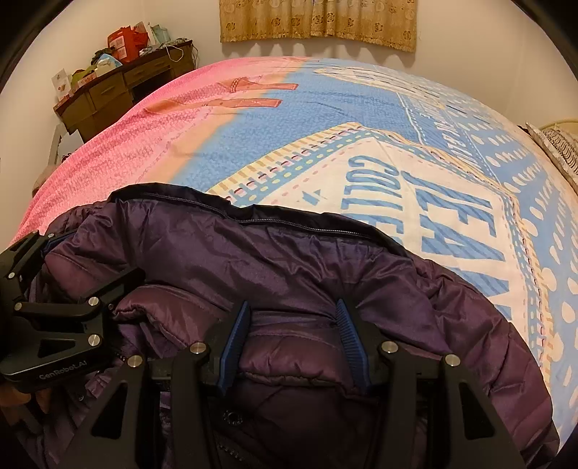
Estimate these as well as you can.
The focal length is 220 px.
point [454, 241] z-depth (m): 0.135
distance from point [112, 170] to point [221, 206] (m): 0.187
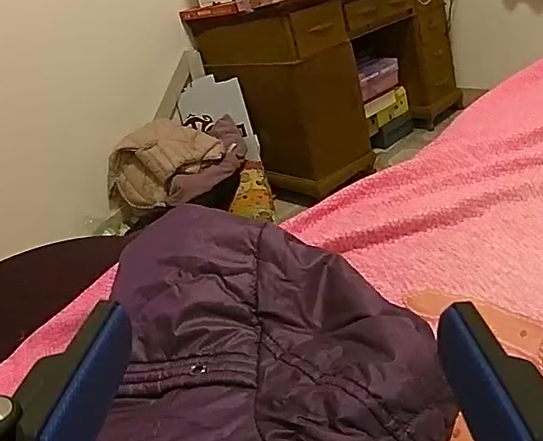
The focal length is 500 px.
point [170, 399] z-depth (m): 0.279
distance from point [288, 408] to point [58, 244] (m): 0.597
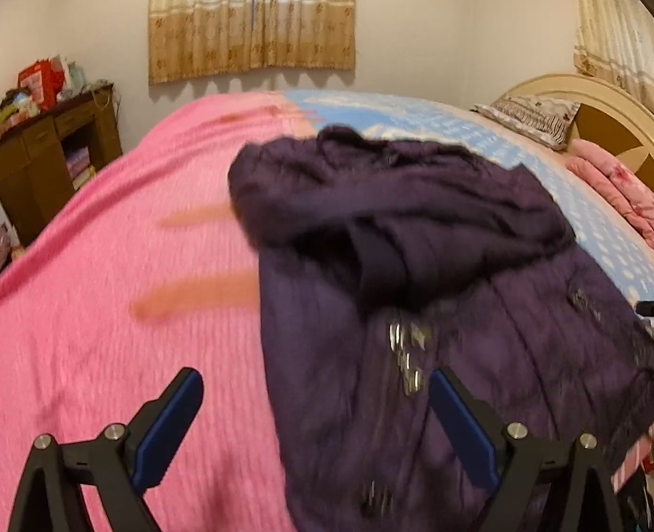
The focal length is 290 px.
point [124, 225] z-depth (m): 0.281
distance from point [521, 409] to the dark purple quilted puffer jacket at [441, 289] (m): 0.109
